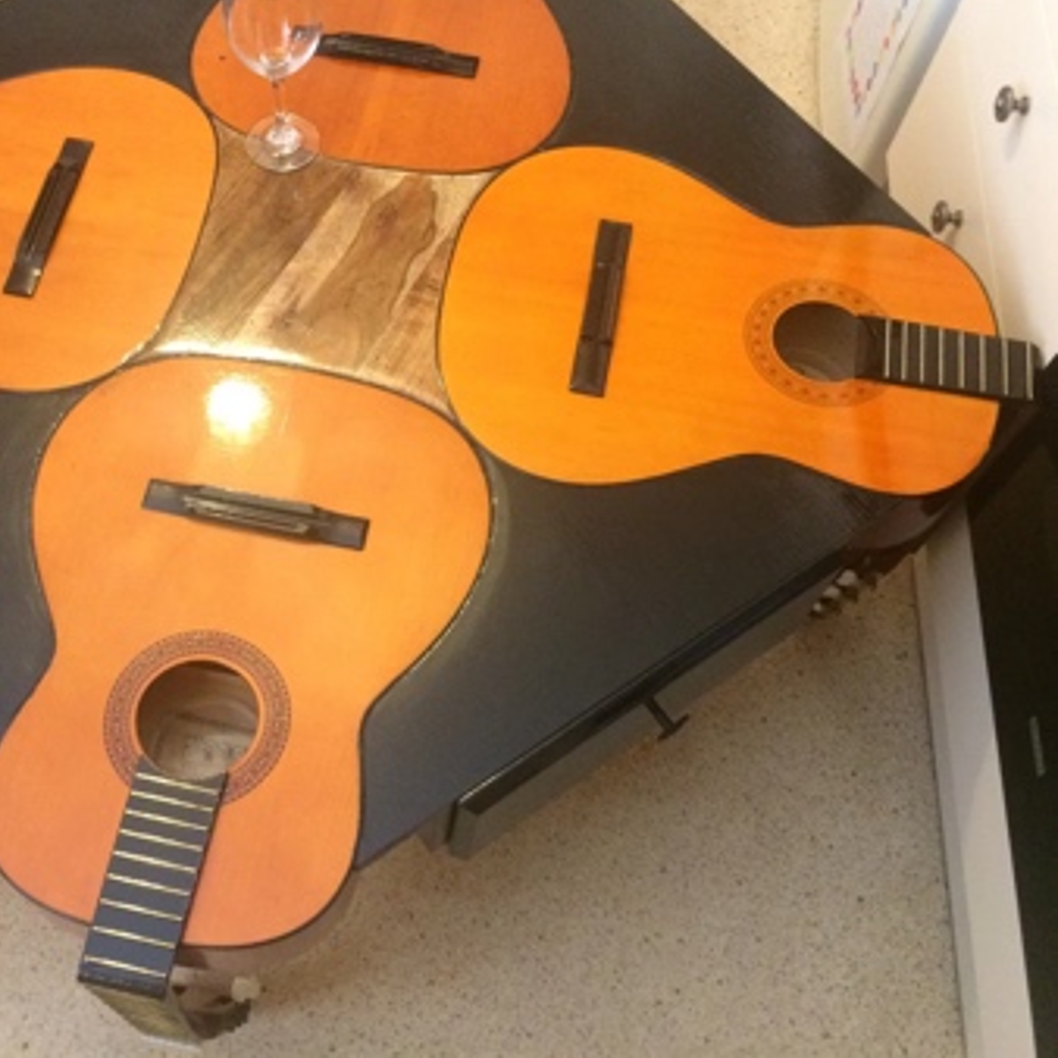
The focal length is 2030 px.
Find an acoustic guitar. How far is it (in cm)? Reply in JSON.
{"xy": [220, 646], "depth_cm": 157.7}
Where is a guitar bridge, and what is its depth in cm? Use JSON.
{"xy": [602, 308], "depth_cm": 171.9}
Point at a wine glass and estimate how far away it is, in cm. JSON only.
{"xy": [273, 35], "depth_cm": 176.6}
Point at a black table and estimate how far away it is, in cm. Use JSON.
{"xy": [552, 546], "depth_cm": 162.5}
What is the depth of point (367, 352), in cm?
171.4
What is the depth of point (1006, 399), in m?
1.659
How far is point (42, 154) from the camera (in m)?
1.826
